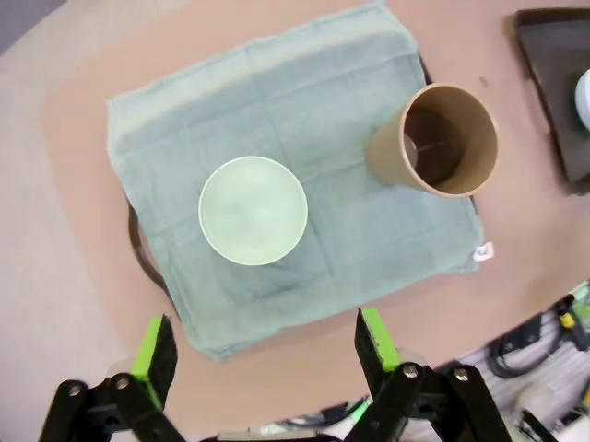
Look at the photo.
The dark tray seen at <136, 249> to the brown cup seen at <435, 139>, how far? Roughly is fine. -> 38 cm
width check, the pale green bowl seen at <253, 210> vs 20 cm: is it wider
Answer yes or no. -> no
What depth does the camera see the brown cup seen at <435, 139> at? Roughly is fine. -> 35 cm
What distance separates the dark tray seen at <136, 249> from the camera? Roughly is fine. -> 38 cm
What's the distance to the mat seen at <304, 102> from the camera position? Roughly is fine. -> 38 cm
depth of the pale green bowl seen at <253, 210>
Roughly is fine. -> 39 cm
